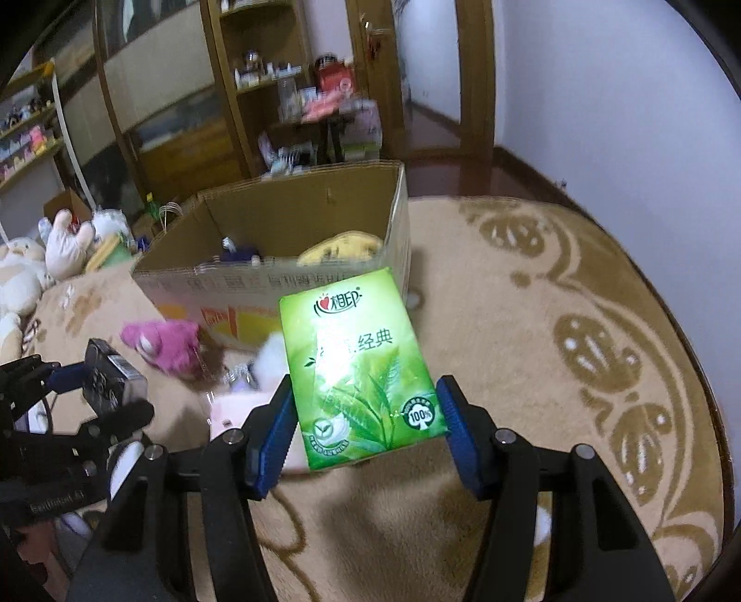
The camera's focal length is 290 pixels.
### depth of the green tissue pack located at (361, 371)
The depth is 10.2 centimetres.

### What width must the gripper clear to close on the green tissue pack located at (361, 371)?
My estimate is 4.9 centimetres.

